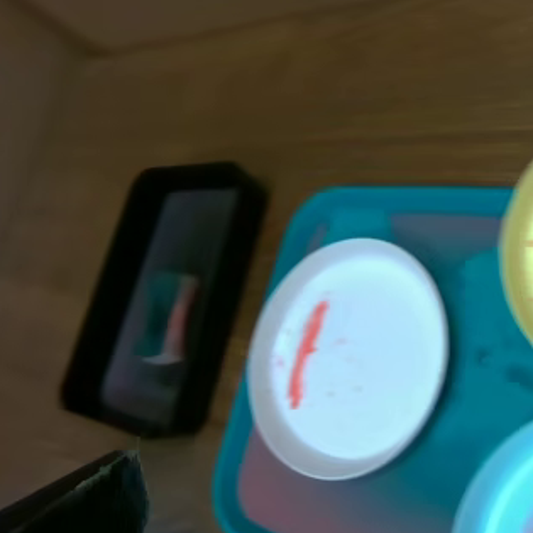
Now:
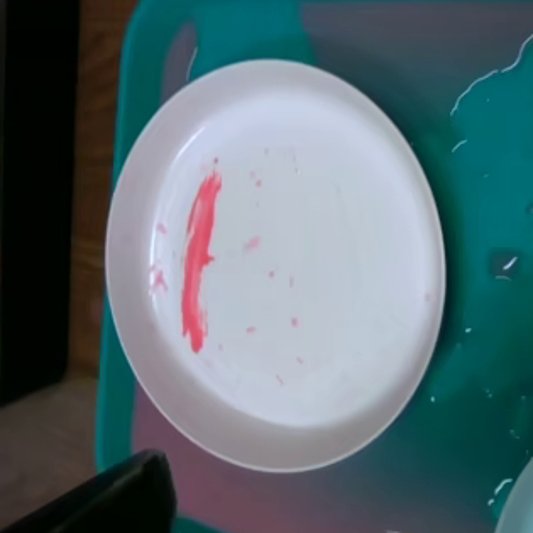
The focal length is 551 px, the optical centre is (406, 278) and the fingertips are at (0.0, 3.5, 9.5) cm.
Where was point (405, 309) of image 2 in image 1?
[422, 383]
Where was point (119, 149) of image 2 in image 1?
[270, 286]
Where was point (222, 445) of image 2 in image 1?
[298, 464]
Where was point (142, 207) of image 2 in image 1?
[279, 318]
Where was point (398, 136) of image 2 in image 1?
[430, 281]
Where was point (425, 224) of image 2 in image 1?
[440, 331]
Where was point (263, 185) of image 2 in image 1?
[352, 308]
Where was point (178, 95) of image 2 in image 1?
[312, 255]
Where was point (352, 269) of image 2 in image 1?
[396, 359]
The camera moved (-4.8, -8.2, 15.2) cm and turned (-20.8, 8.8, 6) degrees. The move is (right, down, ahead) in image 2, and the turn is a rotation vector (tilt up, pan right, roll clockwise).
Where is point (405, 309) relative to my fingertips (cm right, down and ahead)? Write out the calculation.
In image 1: (422, 383)
Lens distortion: small
Without the rotation = (422, 383) rotated by (20.8, -8.8, -6) degrees = (337, 183)
Disparity in y = 183 − 309 = -126 px
Pixels from centre = 183 − 278 = -95 px
Depth = (focal length × move down − pixels from centre × move ahead) / disparity = (551 × (-8.2) − (-95) × 15.2) / (-126) = (-4518.2 − (-1444)) / (-126) = -3074.2 / (-126) = 24.4 cm
Right of the camera = (x − centre x) × depth / focal length = (405 − 406) × 24.4 / 551 = 0.0 cm
Down from the camera = (y − centre y) × depth / focal length = (309 − 278) × 24.4 / 551 = 1.4 cm
Offset = (right, down, depth) − fingertips = (0.0, 1.4, 24.4) − (0.0, 3.5, 9.5) = (0.0, -2.1, 14.9) cm
Between the fingers? no
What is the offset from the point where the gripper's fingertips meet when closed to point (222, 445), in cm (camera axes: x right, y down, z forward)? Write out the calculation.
In image 1: (298, 464)
Lens distortion: small
Without the rotation = (298, 464) rotated by (20.8, -8.8, -6) degrees = (225, 275)
Disparity in y = 275 − 445 = -170 px
Pixels from centre = 275 − 278 = -3 px
Depth = (focal length × move down − pixels from centre × move ahead) / disparity = (551 × (-8.2) − (-3) × 15.2) / (-170) = (-4518.2 − (-45.6)) / (-170) = -4472.6 / (-170) = 26.3 cm
Right of the camera = (x − centre x) × depth / focal length = (222 − 406) × 26.3 / 551 = -8.8 cm
Down from the camera = (y − centre y) × depth / focal length = (445 − 278) × 26.3 / 551 = 8.0 cm
Offset = (right, down, depth) − fingertips = (-8.8, 8.0, 26.3) − (0.0, 3.5, 9.5) = (-8.8, 4.5, 16.8) cm
Between the fingers? no
